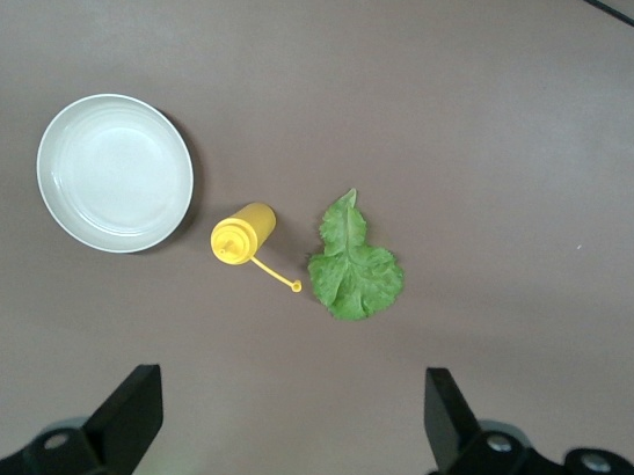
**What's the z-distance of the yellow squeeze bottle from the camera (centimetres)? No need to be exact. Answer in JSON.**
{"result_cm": 43}

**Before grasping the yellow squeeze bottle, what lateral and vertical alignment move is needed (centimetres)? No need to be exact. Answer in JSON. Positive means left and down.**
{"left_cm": 7, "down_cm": -1}

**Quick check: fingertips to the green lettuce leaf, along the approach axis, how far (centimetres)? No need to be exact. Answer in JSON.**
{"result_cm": 41}

